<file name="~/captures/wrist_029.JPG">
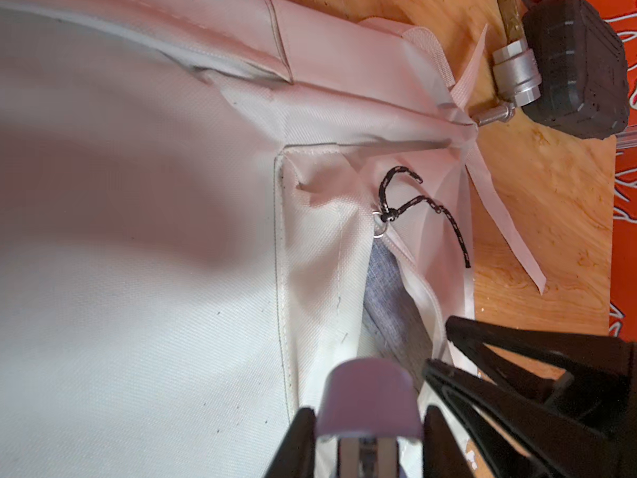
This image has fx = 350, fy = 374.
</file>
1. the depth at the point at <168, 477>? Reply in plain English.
Relative to the camera, the point at <168, 477> sits at a depth of 15.9 cm.
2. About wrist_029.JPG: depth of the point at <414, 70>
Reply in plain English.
The point at <414, 70> is at a depth of 25.0 cm.
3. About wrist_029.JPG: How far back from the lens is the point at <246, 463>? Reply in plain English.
The z-distance from the camera to the point at <246, 463> is 18.1 cm.
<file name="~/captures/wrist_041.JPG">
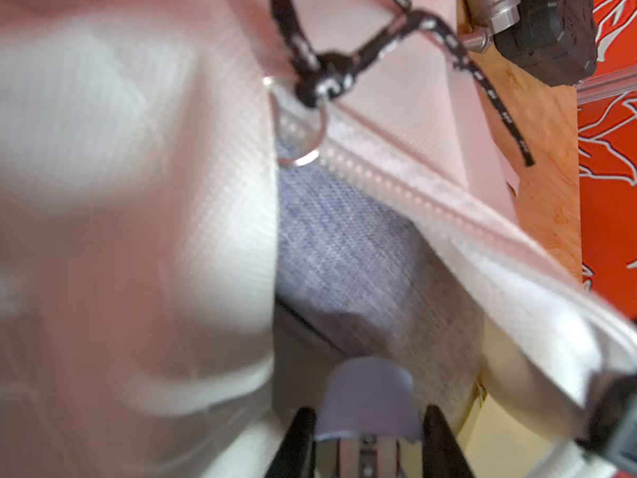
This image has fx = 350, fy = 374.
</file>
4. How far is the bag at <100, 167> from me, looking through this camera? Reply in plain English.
The bag at <100, 167> sits 7.5 cm from the camera.
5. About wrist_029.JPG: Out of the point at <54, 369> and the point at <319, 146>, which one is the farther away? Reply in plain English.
Of the pair the point at <54, 369> and the point at <319, 146>, the one farther out is the point at <319, 146>.
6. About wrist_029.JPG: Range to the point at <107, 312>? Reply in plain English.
The photo places the point at <107, 312> at a depth of 14.1 cm.
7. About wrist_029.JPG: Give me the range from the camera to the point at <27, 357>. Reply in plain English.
The camera is separated from the point at <27, 357> by 13.2 cm.
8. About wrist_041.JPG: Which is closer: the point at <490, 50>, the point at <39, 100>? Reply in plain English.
Looking at the point at <490, 50> and the point at <39, 100>, the camera sits closer to the point at <39, 100>.
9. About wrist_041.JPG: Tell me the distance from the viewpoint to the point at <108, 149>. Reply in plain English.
The camera depth at the point at <108, 149> is 7.3 cm.
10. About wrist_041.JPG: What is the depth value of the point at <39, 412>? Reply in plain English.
In camera coordinates, the point at <39, 412> has a depth of 11.9 cm.
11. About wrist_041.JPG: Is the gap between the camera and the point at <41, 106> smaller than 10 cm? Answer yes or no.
Yes.
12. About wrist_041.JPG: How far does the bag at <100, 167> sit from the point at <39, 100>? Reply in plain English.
Measured in 3D, the distance from the point at <39, 100> to the bag at <100, 167> is 1.3 cm.
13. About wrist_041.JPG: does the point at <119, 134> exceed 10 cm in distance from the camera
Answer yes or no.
No.
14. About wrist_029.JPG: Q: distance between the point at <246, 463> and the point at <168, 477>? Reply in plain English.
The actual distance between the point at <246, 463> and the point at <168, 477> is close to 3.6 cm.
